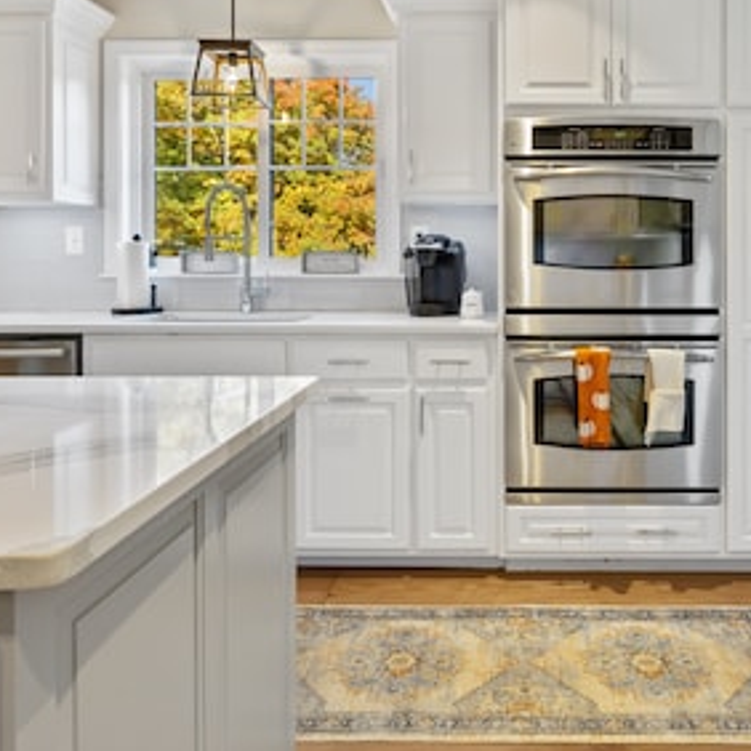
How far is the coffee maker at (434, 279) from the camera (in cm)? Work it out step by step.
Edges: (434, 233), (434, 316)
Physical size ≈ 34.0 cm
Apparent size = 316 - 233 = 83 px
Focal length ≈ 850 px
Depth = focal length · physical size / apparent size = 850 · 34.0 / 83 = 348.2 cm
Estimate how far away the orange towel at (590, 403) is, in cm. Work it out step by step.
Edges: (592, 345), (594, 448)
Physical size ≈ 37.7 cm
Apparent size = √((594 - 592)² + (448 - 345)²) = 103 px
Depth = focal length · physical size / apparent size = 850 · 37.7 / 103 = 311.1 cm
